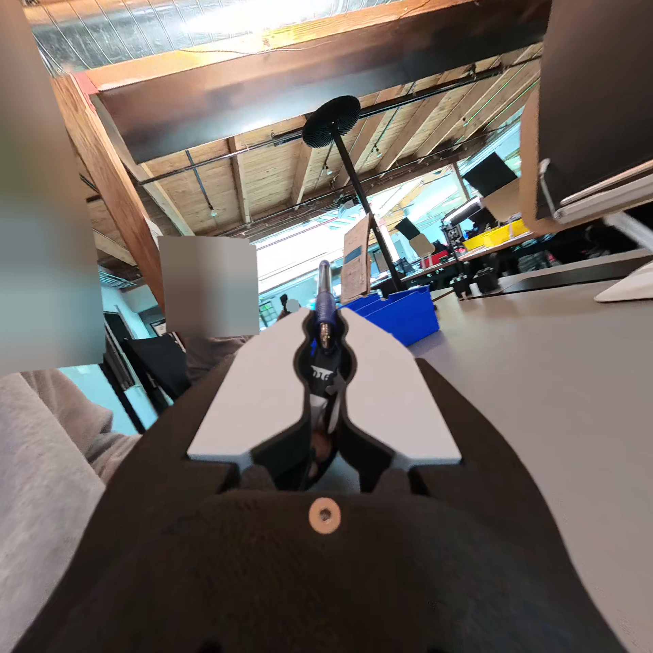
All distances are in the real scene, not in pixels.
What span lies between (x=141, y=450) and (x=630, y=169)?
1.636 feet

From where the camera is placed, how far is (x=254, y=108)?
2198 mm

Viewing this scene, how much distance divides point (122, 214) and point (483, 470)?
7.648ft

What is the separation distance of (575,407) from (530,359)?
0.369ft

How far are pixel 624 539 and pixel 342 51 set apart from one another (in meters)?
3.286

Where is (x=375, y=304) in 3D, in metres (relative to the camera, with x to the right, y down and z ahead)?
(0.143, -0.063, 0.789)

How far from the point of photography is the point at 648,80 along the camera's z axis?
297 millimetres

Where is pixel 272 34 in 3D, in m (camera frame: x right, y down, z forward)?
(-0.413, -2.221, 2.086)

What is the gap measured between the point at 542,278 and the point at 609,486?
2.009 ft

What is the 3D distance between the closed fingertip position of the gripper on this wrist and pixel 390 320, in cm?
45.6

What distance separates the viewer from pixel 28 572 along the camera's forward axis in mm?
174

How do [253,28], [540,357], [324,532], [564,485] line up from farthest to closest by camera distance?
[253,28] > [540,357] > [564,485] > [324,532]

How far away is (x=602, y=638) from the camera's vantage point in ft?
0.135

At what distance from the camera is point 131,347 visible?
1.120 meters

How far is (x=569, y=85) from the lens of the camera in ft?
1.232

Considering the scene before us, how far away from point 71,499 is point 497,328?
0.577 m

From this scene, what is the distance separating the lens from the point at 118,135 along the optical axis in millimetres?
2072

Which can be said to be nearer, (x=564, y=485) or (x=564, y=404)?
(x=564, y=485)

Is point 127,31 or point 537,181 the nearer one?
point 537,181

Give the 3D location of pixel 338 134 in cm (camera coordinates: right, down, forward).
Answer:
(8.0, -124.4, 177.5)

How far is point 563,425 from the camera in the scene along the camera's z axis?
21.8 cm

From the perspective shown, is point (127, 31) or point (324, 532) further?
point (127, 31)

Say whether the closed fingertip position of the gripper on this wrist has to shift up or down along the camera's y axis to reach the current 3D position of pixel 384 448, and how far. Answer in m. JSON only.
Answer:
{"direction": "down", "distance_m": 0.037}

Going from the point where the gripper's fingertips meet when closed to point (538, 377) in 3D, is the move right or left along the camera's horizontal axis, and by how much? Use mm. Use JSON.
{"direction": "right", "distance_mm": 227}

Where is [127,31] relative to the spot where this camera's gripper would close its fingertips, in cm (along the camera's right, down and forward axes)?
(-109.1, -161.5, 135.9)

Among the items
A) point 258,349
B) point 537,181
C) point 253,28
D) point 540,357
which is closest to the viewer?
point 258,349

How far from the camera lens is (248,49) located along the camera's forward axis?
208.5 cm
